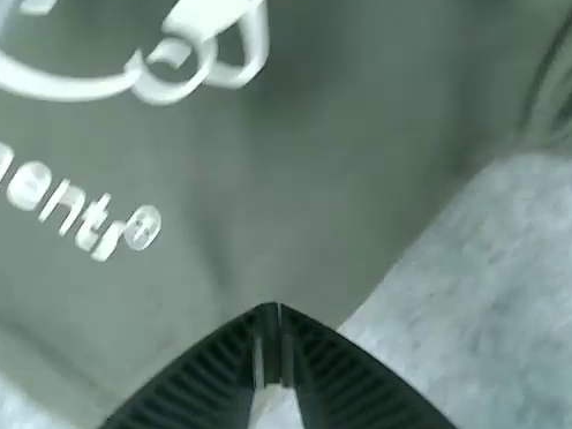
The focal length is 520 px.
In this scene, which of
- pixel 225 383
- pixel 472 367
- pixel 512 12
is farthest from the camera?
pixel 472 367

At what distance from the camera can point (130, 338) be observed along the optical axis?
21.2 centimetres

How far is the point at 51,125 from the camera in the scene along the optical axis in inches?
6.96

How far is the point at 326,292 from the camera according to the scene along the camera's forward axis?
0.197 m

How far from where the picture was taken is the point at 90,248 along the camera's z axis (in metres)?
0.195

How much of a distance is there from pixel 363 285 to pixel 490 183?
58 millimetres

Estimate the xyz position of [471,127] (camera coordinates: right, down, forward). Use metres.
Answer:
(0.059, -0.028, 0.166)

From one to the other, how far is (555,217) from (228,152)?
0.114 m

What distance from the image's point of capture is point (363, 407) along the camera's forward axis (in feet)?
0.310

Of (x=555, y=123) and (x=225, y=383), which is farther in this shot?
(x=555, y=123)

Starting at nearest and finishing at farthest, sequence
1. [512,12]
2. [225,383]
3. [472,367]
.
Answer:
[225,383], [512,12], [472,367]

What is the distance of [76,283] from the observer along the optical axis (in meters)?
0.202

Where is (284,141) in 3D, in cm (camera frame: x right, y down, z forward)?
(-0.1, -2.4, 17.4)

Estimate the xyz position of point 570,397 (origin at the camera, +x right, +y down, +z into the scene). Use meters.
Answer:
(0.117, 0.075, 0.213)

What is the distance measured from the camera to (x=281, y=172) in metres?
0.178

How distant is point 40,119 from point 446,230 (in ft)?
0.466

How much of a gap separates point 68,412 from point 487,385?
0.583 feet

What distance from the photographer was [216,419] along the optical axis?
0.310 ft

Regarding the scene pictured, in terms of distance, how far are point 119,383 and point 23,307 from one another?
5.0cm

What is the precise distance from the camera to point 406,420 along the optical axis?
0.090 metres

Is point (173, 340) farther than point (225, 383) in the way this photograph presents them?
Yes

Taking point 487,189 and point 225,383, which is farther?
point 487,189

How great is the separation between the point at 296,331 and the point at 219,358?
2.0 cm
